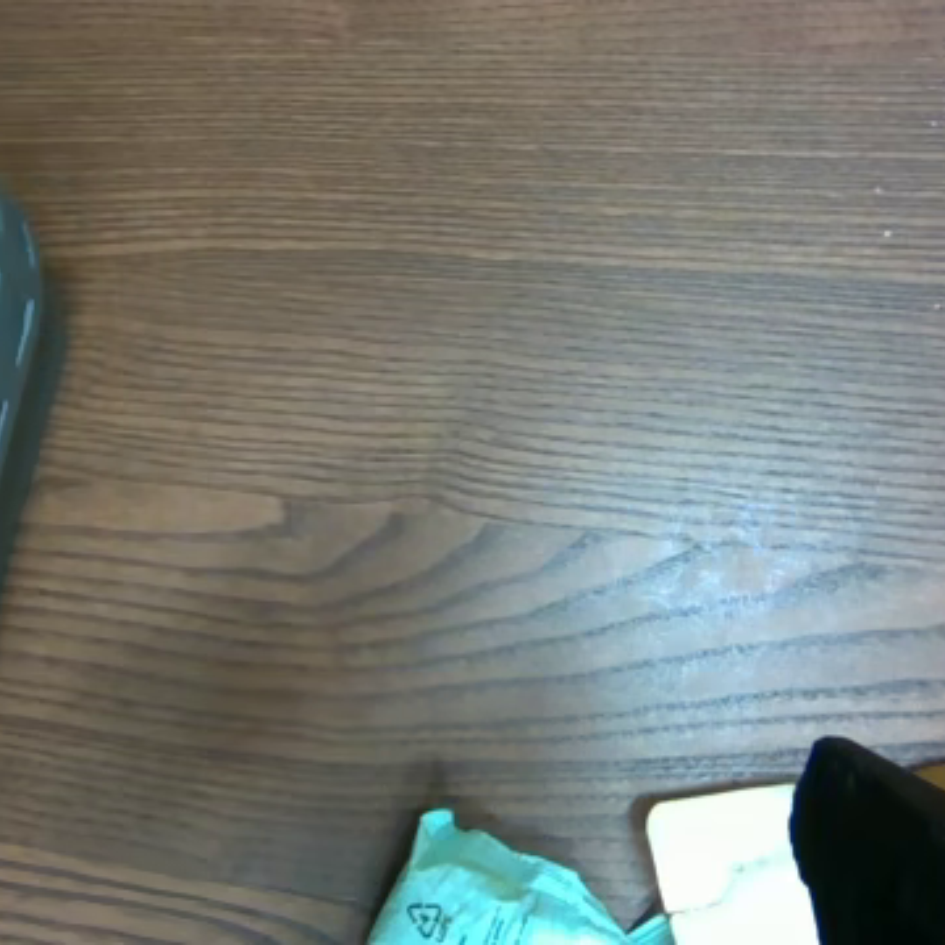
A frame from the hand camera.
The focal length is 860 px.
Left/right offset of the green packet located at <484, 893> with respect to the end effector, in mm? About 30 millimeters to the right.
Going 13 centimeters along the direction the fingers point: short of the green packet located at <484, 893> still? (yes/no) no
